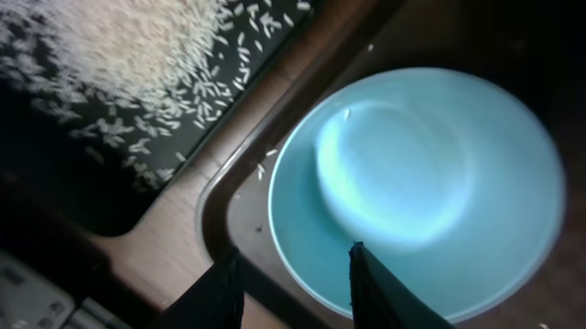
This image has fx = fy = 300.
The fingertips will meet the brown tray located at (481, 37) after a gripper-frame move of 9.5 cm right, 6.7 cm up and 8.8 cm forward.
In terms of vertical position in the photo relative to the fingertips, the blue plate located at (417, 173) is further up.
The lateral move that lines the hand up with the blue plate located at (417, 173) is 7.3 cm right.
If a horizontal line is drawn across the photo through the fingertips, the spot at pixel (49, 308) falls below it.
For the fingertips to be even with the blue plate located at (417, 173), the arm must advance 8.0 cm.
